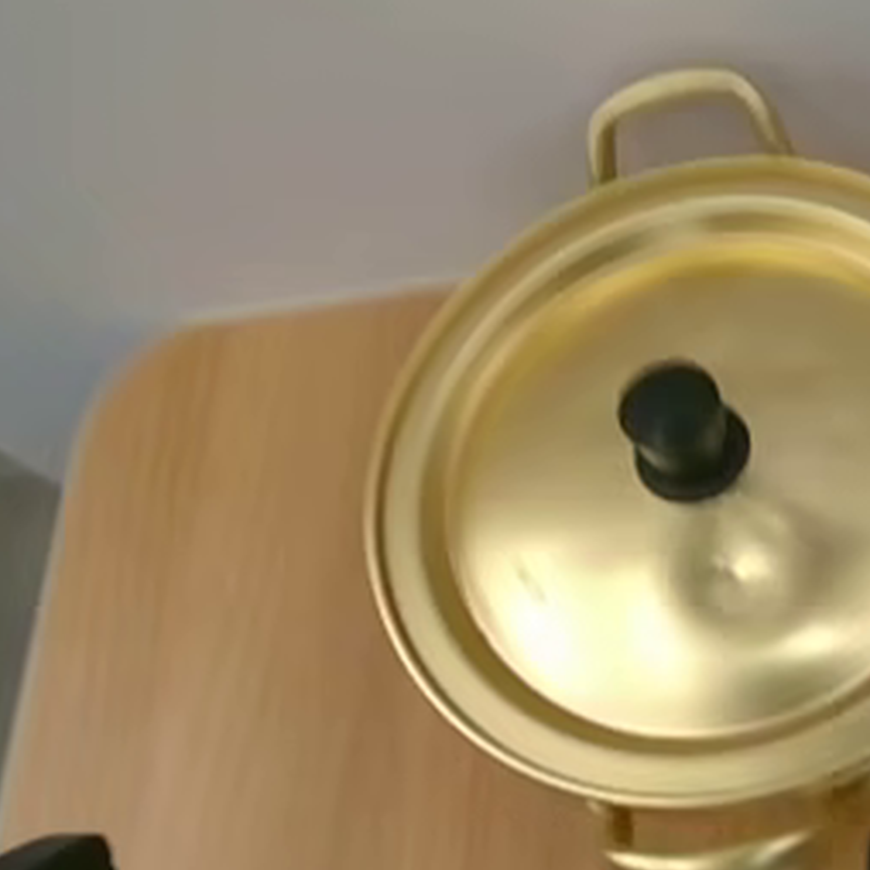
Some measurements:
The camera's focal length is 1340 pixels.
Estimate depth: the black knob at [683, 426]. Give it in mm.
Close to 295mm.
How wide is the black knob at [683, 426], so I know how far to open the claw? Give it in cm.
2.5cm or so.
